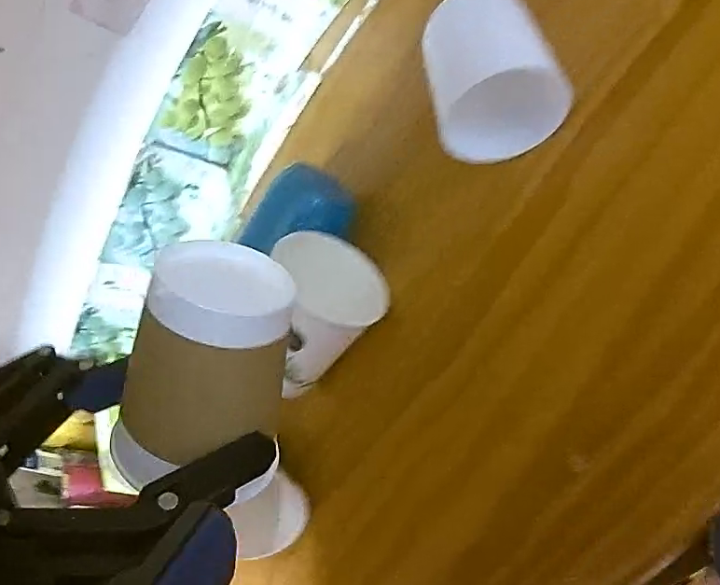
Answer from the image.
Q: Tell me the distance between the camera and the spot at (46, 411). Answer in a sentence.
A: The distance between the lens and the spot at (46, 411) is 18.9 centimetres.
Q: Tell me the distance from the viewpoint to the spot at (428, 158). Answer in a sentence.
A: In this image, the depth of the spot at (428, 158) is roughly 34.6 centimetres.
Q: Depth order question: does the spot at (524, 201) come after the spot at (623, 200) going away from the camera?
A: yes
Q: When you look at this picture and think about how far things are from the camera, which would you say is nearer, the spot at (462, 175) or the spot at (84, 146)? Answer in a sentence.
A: Measured from the camera, the closer of the spot at (462, 175) and the spot at (84, 146) is the spot at (462, 175).
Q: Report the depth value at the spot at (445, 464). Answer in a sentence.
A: Seen from the camera, the spot at (445, 464) lies at a depth of 27.7 centimetres.
